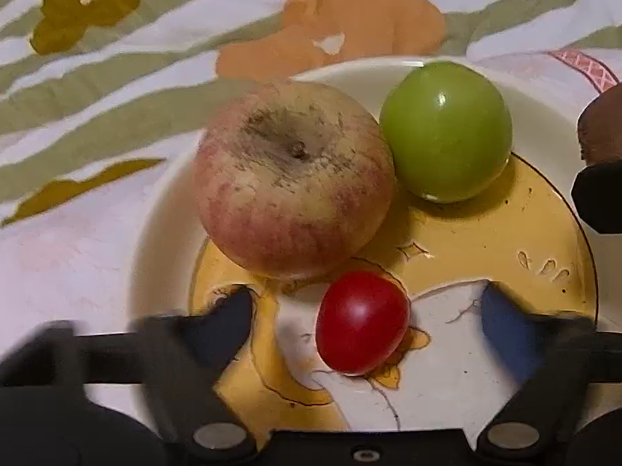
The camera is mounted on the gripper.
In a largest-first ranking, would it be wrong to place the red apple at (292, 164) ahead of the red tomato at (362, 317)?
No
Claim one: the red apple is longer than the red tomato at (362, 317). Claim two: the red apple is shorter than the red tomato at (362, 317). Which one can be accepted, claim one or claim two?
Claim one
